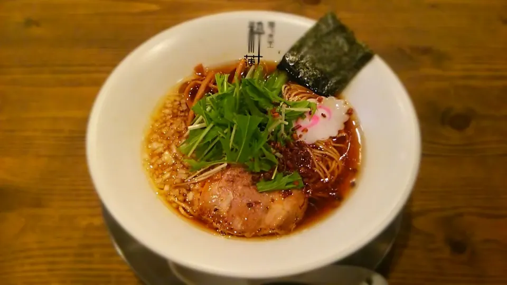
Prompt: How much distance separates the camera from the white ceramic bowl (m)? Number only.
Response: 0.429

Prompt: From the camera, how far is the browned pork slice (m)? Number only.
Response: 0.471

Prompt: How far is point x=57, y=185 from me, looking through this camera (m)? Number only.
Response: 0.522

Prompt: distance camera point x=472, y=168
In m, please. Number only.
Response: 0.529

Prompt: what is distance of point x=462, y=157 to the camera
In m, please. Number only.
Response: 0.535

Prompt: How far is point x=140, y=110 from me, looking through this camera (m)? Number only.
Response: 0.500

